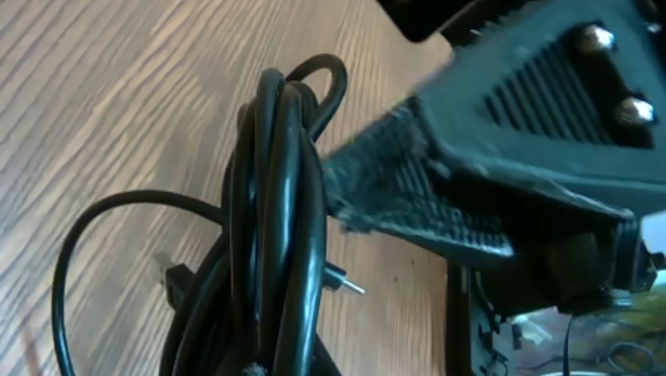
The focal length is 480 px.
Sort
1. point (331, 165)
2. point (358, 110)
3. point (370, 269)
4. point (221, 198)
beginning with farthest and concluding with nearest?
1. point (358, 110)
2. point (370, 269)
3. point (221, 198)
4. point (331, 165)

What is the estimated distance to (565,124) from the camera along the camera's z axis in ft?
0.40

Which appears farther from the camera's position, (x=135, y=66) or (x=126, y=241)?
(x=135, y=66)

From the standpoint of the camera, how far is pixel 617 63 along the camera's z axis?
126mm

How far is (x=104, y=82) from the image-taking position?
0.31 meters

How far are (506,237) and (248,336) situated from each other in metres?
0.12

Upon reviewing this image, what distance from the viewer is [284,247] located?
7.2cm

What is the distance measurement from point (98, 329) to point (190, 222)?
92 mm

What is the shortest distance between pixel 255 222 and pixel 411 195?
0.07 metres

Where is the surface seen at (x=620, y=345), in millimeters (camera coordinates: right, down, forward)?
(793, 435, 1420)

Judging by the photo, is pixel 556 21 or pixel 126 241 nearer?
pixel 556 21

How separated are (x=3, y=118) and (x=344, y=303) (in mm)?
274

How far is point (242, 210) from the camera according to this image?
0.08 metres

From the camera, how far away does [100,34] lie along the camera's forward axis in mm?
326

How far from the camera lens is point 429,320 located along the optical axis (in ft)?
1.51

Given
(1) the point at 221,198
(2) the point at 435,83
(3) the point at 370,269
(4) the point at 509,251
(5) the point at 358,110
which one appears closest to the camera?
(2) the point at 435,83

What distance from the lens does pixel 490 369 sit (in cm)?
44.7

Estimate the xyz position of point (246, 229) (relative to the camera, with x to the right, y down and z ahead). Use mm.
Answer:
(-15, 7, 81)

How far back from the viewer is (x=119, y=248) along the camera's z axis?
0.28m

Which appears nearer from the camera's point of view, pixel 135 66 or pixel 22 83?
pixel 22 83

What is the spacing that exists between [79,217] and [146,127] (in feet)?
0.28

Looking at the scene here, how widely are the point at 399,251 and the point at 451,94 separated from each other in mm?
378

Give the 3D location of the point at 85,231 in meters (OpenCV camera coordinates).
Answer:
(-0.144, 0.025, 0.267)
